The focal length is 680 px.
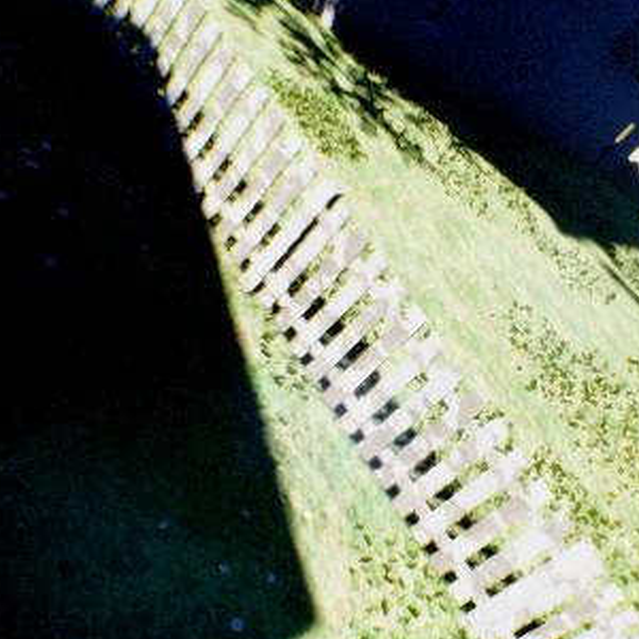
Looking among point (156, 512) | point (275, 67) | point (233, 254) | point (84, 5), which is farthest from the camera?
point (275, 67)

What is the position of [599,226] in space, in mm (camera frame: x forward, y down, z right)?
(19295, -2762, 8379)

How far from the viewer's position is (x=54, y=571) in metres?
3.81

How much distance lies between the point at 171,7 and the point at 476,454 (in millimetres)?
4985

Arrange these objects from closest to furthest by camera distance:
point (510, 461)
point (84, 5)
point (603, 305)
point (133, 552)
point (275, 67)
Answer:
point (133, 552) → point (510, 461) → point (84, 5) → point (275, 67) → point (603, 305)

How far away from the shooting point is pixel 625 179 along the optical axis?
30.5 metres

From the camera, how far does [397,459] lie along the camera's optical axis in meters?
5.53

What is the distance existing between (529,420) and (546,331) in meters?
2.86

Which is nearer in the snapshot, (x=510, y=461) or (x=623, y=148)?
(x=510, y=461)

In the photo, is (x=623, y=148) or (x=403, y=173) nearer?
(x=403, y=173)

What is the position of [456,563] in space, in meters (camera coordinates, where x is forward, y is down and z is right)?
(5.22, 1.95, 1.10)

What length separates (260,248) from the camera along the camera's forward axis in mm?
7098

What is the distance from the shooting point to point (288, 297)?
625 cm

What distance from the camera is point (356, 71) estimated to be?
13306 millimetres

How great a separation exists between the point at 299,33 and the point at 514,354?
7019 mm

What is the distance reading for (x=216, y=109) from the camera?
260 inches

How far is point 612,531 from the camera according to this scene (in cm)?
767

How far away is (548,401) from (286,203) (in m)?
4.93

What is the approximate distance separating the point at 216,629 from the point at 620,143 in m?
28.1

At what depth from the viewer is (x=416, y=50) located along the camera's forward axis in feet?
51.2

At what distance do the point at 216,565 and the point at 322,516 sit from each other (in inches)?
40.1

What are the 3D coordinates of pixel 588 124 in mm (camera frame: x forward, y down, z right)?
(23621, -7041, 9777)

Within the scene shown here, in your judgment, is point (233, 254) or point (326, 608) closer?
point (326, 608)
